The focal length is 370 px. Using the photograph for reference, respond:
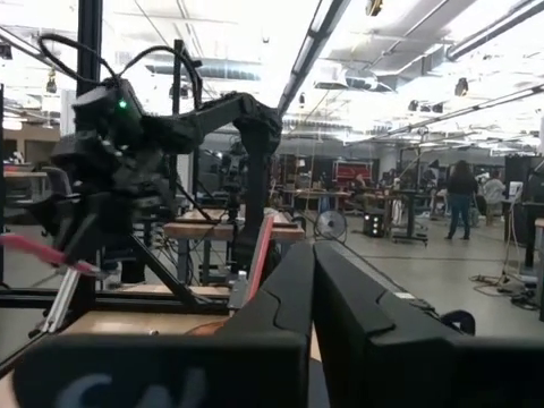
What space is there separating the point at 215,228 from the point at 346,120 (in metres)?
3.85

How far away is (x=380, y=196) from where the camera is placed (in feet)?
17.70

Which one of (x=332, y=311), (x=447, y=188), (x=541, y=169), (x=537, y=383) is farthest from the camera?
(x=447, y=188)

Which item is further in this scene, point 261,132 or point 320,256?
point 261,132

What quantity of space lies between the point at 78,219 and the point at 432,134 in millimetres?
5613

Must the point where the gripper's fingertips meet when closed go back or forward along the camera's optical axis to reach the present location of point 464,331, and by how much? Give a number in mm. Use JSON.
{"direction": "forward", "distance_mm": 607}

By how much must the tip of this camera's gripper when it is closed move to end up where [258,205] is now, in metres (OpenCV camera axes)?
(-0.037, -0.015, 0.622)

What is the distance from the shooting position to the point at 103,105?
0.43 meters

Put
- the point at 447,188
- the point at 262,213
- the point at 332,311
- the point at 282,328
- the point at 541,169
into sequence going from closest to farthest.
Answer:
1. the point at 282,328
2. the point at 332,311
3. the point at 262,213
4. the point at 541,169
5. the point at 447,188

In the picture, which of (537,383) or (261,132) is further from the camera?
(261,132)

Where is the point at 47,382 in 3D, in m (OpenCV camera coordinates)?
(-0.021, 0.016, 0.034)

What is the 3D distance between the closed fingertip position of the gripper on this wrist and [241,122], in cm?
64.4

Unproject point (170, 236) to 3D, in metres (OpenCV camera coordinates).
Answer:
(-0.584, 0.186, 2.121)

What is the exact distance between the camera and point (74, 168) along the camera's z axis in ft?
1.36

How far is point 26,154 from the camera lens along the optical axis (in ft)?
15.36

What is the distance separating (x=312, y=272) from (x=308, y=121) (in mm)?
5554

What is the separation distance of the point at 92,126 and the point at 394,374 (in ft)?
1.52

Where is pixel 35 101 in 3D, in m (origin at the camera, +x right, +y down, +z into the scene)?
(-3.024, -1.314, 4.679)

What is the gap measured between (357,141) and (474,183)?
171.3 centimetres

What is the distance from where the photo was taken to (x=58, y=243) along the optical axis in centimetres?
37.7

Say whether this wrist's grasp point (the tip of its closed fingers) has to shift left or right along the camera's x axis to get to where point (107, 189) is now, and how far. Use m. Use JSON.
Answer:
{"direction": "left", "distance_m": 0.198}

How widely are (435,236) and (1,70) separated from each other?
20.448 feet

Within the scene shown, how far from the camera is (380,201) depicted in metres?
5.41

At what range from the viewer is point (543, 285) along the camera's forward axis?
9.667ft

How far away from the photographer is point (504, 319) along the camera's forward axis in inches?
115.20

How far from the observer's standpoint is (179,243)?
2190mm

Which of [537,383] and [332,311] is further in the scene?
[332,311]
